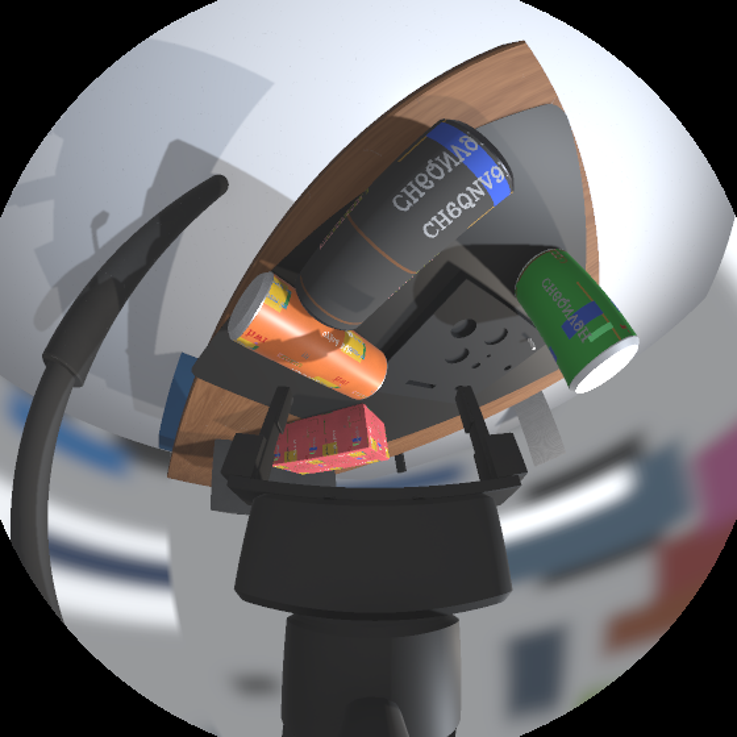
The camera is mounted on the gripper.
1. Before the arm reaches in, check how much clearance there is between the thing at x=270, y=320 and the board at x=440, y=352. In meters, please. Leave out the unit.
0.014
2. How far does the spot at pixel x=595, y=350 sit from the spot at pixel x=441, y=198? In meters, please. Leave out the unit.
0.137
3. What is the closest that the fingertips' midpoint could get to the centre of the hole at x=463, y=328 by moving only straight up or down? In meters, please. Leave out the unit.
0.105
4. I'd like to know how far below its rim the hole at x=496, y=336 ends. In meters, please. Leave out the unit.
0.004
